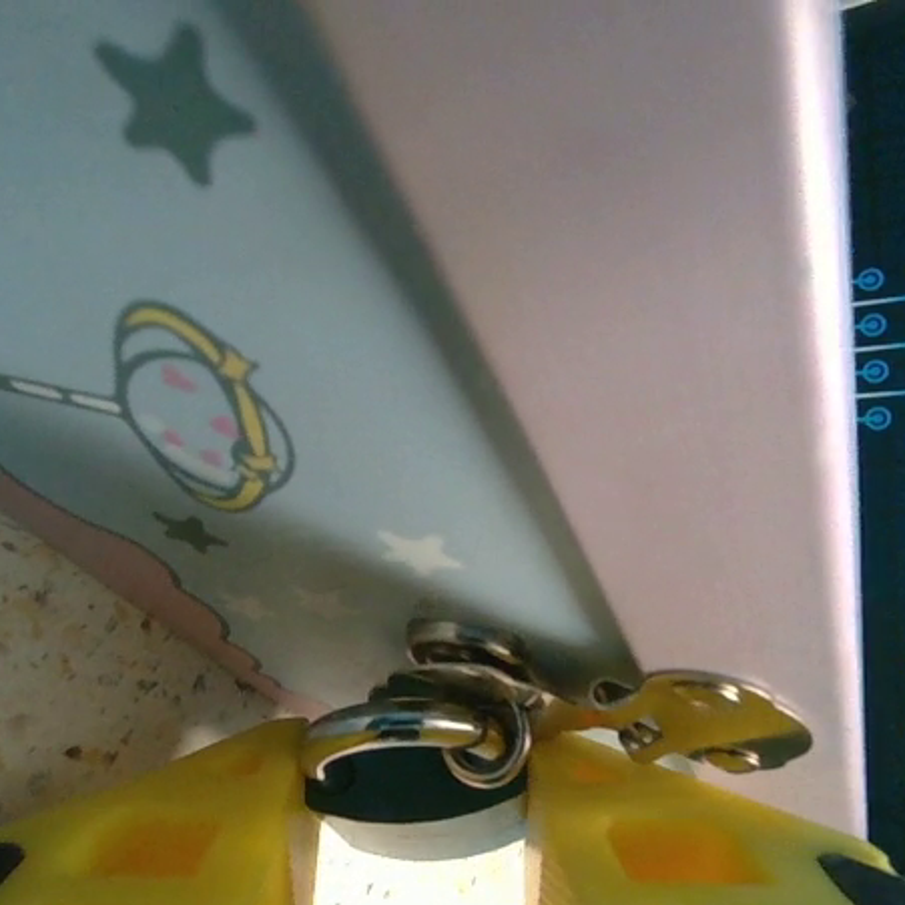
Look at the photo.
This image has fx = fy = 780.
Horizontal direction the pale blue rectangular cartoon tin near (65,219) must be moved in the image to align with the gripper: right.
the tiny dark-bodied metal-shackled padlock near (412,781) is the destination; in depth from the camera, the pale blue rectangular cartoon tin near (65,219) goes farther
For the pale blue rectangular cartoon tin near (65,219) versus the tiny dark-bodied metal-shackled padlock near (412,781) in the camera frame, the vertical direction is up.
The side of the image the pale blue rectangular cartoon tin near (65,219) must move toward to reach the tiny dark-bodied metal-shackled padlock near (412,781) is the right.
